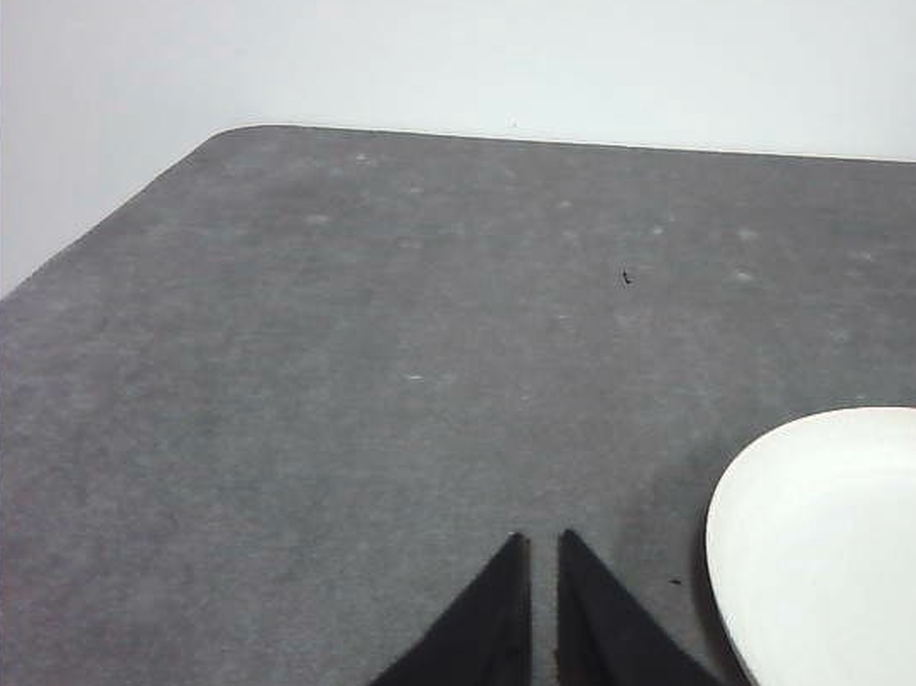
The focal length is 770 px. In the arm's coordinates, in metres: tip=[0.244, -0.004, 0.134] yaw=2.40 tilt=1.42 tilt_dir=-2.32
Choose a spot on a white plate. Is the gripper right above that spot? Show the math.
White plate: at (891, 546)
Going straight down, the gripper lands: below the picture
Error right in the picture ≈ 0.135 m
Error up in the picture ≈ 0.131 m
Picture right, in the arm's axes = (cos(yaw), sin(yaw)) = (cos(2.40), sin(2.40)) = (-0.737, 0.675)
Picture up, in the arm's axes = (-sin(yaw), cos(yaw)) = (-0.675, -0.737)
Move = error right × picture right + error up × picture up = 0.135 × (-0.737, 0.675) + 0.131 × (-0.675, -0.737) = (-0.188, -0.005) m
Goal = tip + move = (0.244, -0.004) + (-0.188, -0.005) = (0.056, -0.009) m
Length of the move = √((-0.188)² + (-0.005)²) = 0.188 m
Lined up (within 0.02 m)? 0.188 ≥ 0.02, so no
